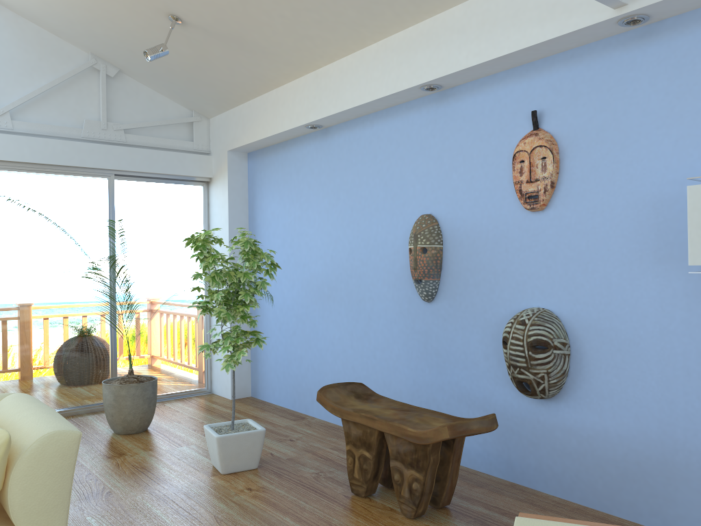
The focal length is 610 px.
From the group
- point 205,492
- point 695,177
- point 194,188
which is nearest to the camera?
point 695,177

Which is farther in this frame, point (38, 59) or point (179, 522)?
point (38, 59)

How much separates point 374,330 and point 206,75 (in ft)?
8.03

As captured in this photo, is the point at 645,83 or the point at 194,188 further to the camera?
the point at 194,188

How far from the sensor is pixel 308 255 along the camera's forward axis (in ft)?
15.5

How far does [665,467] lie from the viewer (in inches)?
103

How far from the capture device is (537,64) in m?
3.09

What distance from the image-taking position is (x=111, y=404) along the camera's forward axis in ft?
13.9

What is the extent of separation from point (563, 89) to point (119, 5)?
120 inches

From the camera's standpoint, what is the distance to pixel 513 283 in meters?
3.22

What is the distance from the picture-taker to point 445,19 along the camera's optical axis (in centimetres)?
331

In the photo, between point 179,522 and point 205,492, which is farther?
point 205,492

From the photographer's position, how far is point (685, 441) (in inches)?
100

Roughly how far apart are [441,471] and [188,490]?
1.34 m

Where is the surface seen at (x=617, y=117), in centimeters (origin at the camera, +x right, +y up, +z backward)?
(122, 66, -276)

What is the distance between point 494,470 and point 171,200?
3.65 m

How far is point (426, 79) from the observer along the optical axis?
3.43 meters

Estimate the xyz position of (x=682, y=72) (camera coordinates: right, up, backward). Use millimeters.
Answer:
(1389, 794, -2538)

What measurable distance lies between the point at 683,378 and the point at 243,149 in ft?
12.9

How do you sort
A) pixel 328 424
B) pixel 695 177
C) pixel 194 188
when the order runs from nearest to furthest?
pixel 695 177 < pixel 328 424 < pixel 194 188

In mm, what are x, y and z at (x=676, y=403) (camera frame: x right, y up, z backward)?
(1379, -596, -2572)

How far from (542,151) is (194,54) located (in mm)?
2808

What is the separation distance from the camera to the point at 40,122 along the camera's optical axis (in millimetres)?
4806
